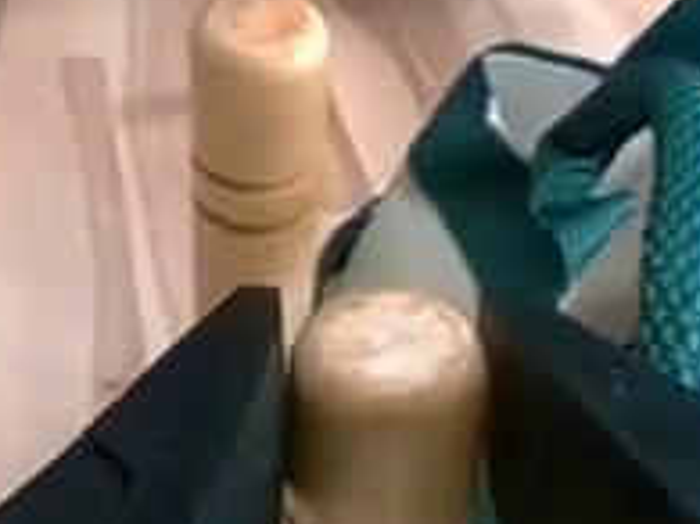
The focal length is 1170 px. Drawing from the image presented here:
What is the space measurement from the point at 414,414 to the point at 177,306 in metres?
0.275

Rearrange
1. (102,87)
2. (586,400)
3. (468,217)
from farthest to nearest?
(102,87), (468,217), (586,400)

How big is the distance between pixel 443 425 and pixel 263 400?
17 mm

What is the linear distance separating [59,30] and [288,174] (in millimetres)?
349

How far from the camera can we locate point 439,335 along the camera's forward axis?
0.316 feet

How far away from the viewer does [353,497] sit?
9.5cm

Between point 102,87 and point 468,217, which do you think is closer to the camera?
point 468,217

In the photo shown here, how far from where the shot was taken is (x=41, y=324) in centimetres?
34.4

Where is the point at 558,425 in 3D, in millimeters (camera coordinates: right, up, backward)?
(15, -11, -85)

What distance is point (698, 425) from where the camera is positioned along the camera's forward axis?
0.257 ft

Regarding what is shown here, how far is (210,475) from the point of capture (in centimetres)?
7.0

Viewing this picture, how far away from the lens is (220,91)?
0.136 meters

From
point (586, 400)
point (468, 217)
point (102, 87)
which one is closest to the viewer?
point (586, 400)

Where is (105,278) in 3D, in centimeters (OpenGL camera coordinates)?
(-7.7, -0.5, -36.4)

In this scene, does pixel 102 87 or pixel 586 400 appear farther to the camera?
pixel 102 87

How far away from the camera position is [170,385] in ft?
0.273

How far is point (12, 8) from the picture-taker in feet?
1.537

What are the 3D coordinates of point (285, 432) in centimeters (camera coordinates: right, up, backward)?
(-0.5, -1.4, -9.6)

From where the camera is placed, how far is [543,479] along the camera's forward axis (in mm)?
89

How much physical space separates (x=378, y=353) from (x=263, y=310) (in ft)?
0.039

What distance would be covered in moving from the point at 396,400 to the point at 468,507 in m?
0.015

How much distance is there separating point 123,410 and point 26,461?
0.244 m
